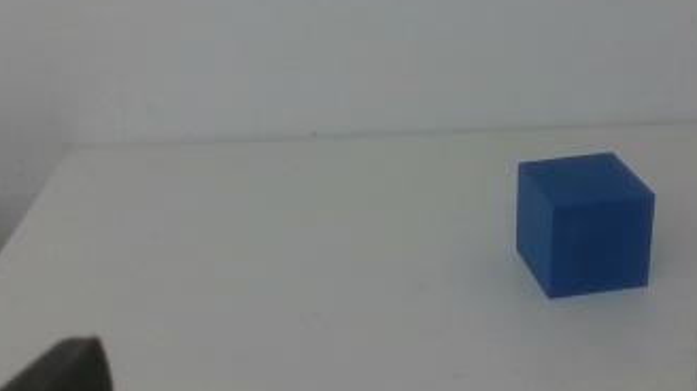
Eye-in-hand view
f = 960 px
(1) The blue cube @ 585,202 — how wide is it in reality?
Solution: 2.6 inches.
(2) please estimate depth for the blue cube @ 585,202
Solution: 17.5 inches.
